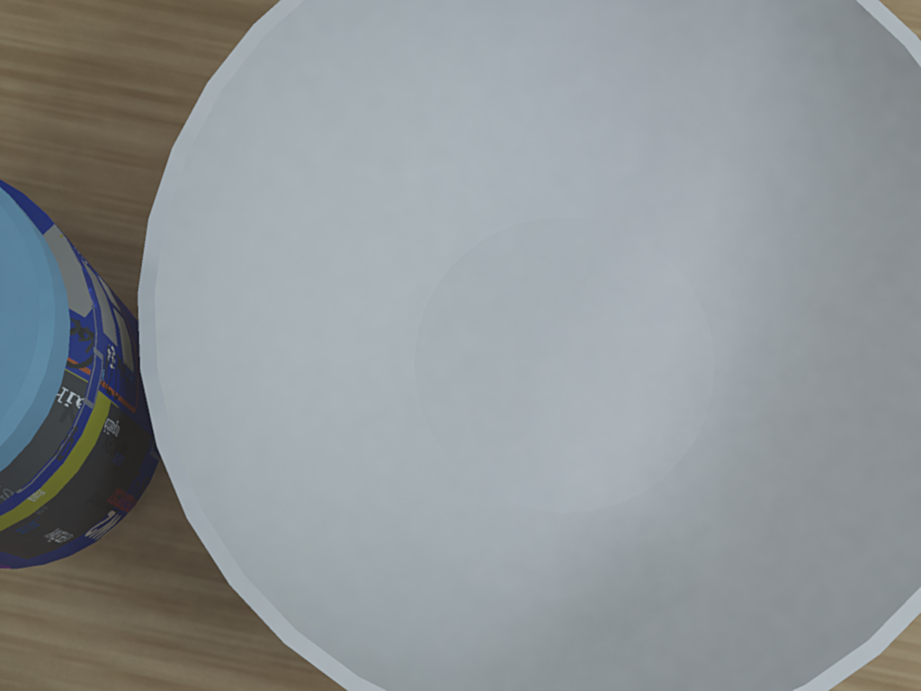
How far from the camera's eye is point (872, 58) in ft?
1.117

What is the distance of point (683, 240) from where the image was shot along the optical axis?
1.259ft

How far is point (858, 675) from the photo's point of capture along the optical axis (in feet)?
1.218

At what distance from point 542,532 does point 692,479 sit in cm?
3.3

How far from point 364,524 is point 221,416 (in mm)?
39

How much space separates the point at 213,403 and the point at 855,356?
0.130 m

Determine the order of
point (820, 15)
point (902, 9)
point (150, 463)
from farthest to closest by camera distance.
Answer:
point (902, 9) → point (150, 463) → point (820, 15)

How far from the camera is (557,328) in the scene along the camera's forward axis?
0.381 metres

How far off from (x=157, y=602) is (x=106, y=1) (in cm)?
13.5

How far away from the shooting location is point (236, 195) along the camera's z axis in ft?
1.146

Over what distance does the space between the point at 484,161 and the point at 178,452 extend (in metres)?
0.105

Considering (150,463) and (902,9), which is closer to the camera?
(150,463)

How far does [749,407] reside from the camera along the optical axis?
376mm

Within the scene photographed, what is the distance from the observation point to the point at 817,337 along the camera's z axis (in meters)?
0.371

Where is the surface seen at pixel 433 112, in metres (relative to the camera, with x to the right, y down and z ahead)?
(-0.006, -0.049, 0.375)

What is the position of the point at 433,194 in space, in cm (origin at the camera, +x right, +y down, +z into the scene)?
(-0.6, -3.2, 38.3)

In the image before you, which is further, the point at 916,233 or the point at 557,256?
the point at 557,256

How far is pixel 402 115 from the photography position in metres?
0.372

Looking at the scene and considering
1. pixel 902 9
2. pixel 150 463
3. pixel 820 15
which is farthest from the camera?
pixel 902 9

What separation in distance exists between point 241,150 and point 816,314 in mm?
124

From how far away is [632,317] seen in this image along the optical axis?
38.2cm

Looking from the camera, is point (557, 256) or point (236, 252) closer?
point (236, 252)

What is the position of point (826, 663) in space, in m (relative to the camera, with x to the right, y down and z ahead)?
(0.064, 0.056, 0.312)
